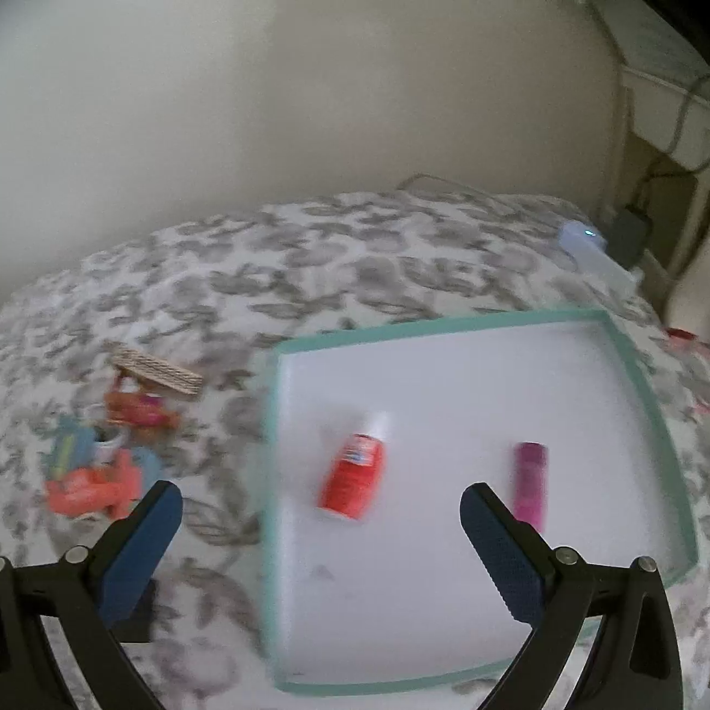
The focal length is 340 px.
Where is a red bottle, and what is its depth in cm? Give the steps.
Location: (355, 478)
Opposite edges: (339, 455), (381, 474)
Span in the image = √((381 - 339)² + (474 - 455)²) = 46 px
Actual span ≈ 2.8 cm
Depth = focal length · actual span / span in the image = 340 · 2.8 / 46 = 20.7 cm
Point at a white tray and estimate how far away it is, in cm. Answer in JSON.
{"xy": [449, 327], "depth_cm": 23.5}
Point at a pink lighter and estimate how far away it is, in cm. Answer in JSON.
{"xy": [530, 486], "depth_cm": 17.1}
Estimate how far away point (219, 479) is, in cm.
22.8
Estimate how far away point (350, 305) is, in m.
0.296
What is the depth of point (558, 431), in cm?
19.4
